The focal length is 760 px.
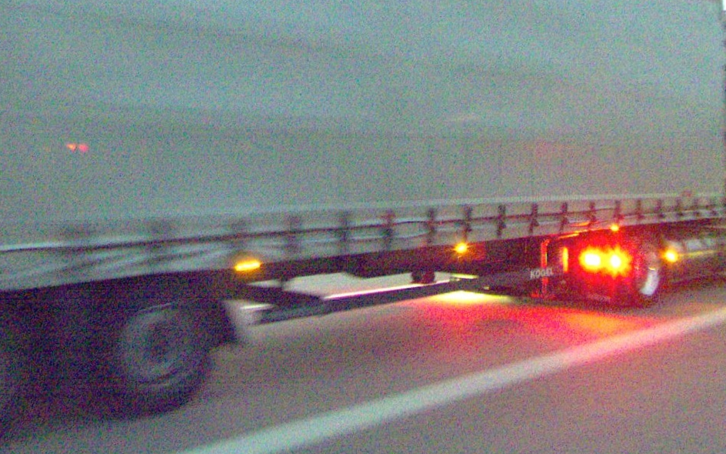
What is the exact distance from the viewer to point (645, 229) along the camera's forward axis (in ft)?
33.9

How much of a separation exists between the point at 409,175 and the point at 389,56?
0.97 metres

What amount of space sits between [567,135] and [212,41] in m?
4.54

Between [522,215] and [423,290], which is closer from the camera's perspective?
[423,290]

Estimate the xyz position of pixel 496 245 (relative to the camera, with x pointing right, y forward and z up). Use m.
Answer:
(1.43, 8.57, -0.19)

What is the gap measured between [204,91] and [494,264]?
444 cm

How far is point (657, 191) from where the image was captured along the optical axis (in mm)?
9723

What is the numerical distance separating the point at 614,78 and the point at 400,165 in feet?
12.8

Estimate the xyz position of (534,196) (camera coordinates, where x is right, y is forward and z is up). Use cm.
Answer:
(167, 777, 30)

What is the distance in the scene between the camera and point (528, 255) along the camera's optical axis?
825cm

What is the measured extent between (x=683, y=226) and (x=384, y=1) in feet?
20.4

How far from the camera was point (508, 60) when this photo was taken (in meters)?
7.50

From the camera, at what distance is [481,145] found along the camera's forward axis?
7142 millimetres

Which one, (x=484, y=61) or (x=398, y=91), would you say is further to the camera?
(x=484, y=61)

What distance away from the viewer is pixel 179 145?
473 centimetres

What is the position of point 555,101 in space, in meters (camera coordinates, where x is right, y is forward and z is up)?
(1.93, 7.99, 1.24)

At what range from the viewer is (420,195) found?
649 cm

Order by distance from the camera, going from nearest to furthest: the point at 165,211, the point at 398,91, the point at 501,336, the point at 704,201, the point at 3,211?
1. the point at 3,211
2. the point at 165,211
3. the point at 398,91
4. the point at 501,336
5. the point at 704,201

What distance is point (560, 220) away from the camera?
8.17 metres

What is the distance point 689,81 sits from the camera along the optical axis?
10.9 meters

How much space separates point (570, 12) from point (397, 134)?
3.09m

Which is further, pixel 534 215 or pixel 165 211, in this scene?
pixel 534 215

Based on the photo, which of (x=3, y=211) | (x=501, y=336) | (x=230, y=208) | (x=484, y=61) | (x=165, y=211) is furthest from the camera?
(x=501, y=336)
